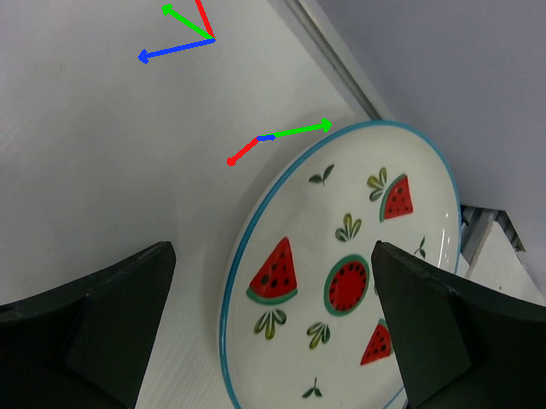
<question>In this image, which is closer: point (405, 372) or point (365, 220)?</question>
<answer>Measured from the camera, the closer of point (405, 372) and point (365, 220) is point (405, 372).</answer>
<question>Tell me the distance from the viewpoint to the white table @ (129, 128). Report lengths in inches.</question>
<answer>The white table @ (129, 128) is at a depth of 5.2 in.</answer>
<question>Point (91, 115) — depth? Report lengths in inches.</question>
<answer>Seen from the camera, point (91, 115) lies at a depth of 4.9 in.</answer>
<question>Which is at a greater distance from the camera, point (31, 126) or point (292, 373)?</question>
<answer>Looking at point (31, 126) and point (292, 373), the one further back is point (292, 373).</answer>
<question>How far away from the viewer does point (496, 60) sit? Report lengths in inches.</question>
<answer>From the lens, point (496, 60) is about 7.5 in away.</answer>
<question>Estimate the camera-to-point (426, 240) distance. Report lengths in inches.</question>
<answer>The depth of point (426, 240) is 10.3 in.</answer>
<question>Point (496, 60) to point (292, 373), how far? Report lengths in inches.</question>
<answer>Measured point to point, point (496, 60) and point (292, 373) are 8.7 in apart.</answer>
